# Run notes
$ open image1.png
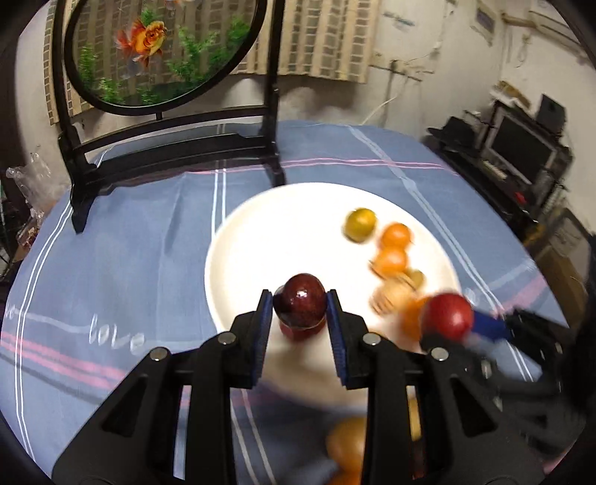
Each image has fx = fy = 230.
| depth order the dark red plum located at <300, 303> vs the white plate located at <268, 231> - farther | The white plate. |
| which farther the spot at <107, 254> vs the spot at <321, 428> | The spot at <107, 254>. |
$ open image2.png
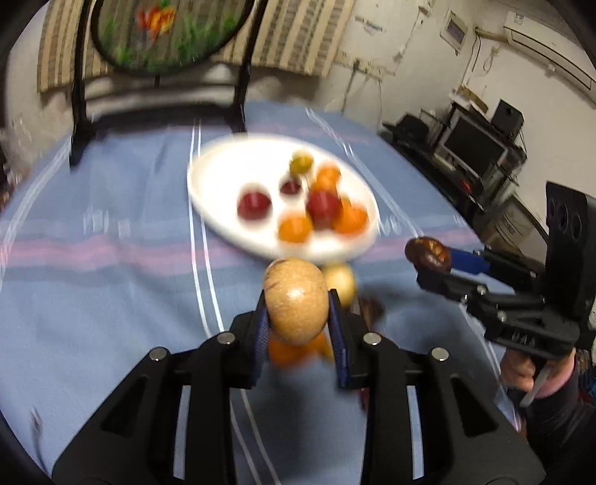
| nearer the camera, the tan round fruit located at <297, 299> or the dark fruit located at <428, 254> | The tan round fruit. |
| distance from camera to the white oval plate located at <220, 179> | 29 cm. |
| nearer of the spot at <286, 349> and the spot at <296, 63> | The spot at <286, 349>. |
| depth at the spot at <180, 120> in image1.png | 27 cm. |
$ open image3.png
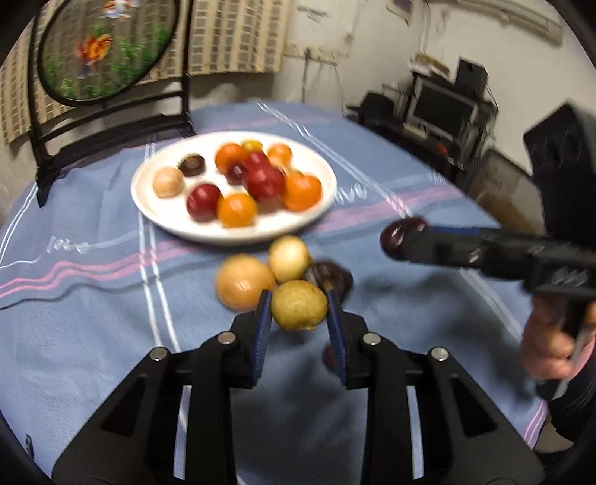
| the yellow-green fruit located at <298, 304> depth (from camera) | 11 cm. |
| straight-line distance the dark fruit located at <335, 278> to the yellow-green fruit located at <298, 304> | 7 cm. |
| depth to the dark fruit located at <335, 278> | 17 cm. |
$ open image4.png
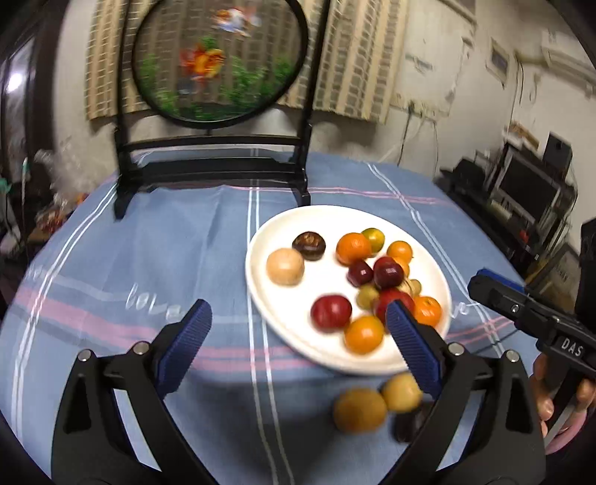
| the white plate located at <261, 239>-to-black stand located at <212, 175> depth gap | 12 cm. |
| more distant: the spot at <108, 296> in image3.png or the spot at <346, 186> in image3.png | The spot at <346, 186> in image3.png. |
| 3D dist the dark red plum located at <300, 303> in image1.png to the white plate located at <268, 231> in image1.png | 15 cm. |
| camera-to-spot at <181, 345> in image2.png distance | 15 cm. |
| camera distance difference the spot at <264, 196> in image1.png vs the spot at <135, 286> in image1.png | 7 cm. |
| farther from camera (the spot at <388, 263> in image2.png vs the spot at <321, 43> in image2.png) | The spot at <321, 43> in image2.png. |
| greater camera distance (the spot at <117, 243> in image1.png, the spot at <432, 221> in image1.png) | The spot at <432, 221> in image1.png. |
